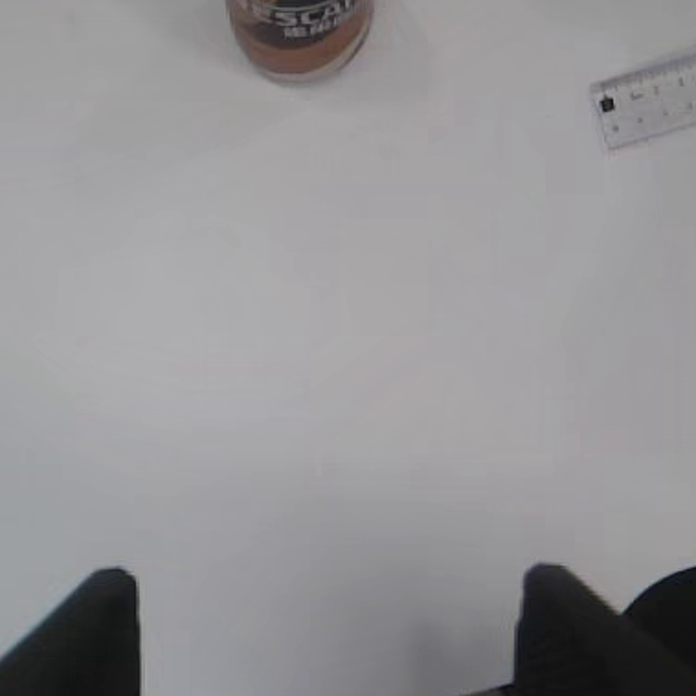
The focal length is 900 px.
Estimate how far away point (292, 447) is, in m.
0.374
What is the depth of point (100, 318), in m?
0.377
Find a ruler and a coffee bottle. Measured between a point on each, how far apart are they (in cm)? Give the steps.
Ruler: at (667, 98), depth ≈ 37.4 cm
Coffee bottle: at (300, 30), depth ≈ 32.6 cm
Offset across the image ≈ 15.1 cm
Depth offset = 37.4 − 32.6 = 4.8 cm
Straight-line distance = √(offset across the image² + depth offset²) = √(15.1² + 4.8²) = 15.8 cm
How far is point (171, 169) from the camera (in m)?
0.379
